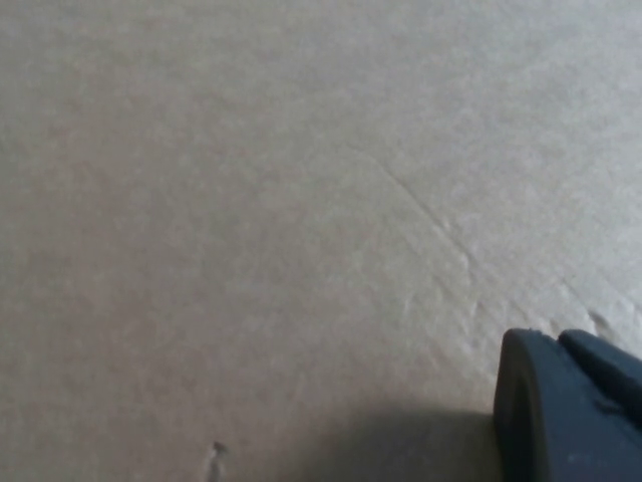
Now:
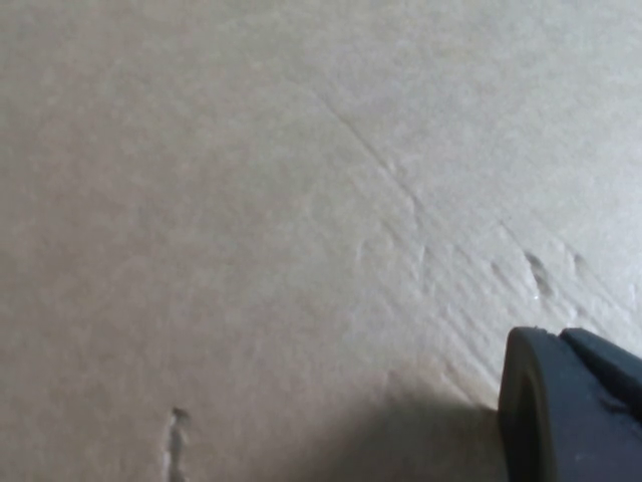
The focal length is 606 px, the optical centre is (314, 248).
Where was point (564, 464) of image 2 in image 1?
on the gripper
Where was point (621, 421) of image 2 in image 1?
on the gripper
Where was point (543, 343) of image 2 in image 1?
on the gripper
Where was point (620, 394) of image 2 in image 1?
on the gripper
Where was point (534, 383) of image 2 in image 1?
on the gripper
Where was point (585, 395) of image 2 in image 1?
on the gripper
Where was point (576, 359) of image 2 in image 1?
on the gripper
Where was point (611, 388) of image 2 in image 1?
on the gripper
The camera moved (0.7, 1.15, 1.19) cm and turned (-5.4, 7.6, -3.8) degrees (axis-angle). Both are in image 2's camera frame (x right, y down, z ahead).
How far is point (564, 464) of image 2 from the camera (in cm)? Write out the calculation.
Match in image 1: it moves with the camera, so can't triangulate
Estimated depth ≈ 7.3 cm
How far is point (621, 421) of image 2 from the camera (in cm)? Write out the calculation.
Match in image 1: it moves with the camera, so can't triangulate
Estimated depth ≈ 8.4 cm
